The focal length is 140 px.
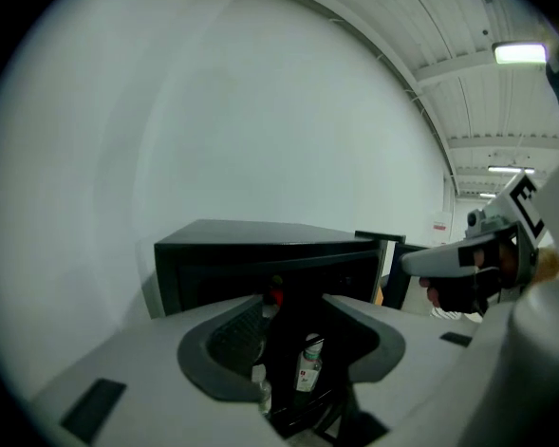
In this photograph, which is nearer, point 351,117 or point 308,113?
point 308,113

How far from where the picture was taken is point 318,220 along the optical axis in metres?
0.608

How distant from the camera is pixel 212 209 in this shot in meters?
0.432

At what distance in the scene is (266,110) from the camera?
0.462 metres

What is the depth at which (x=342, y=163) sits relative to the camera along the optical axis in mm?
633

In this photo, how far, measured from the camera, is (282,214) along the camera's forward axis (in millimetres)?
538

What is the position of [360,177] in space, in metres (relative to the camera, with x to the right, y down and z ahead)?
(0.438, -0.253, 0.695)

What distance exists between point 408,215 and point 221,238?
1535 millimetres

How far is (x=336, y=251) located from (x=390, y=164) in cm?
106.9

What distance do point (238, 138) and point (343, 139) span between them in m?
0.511

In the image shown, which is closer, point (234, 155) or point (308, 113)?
point (234, 155)

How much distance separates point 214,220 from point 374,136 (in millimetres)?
1023

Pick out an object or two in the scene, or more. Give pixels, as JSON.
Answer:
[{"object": "red cap", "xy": [275, 295]}, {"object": "white label", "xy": [306, 378]}]

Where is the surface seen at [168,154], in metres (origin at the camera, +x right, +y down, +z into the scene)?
(-0.335, -0.207, 0.353)

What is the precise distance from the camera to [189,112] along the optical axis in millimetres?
357

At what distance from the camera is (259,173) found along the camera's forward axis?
19.05 inches

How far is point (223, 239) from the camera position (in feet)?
0.488

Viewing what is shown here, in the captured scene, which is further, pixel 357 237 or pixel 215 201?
pixel 215 201
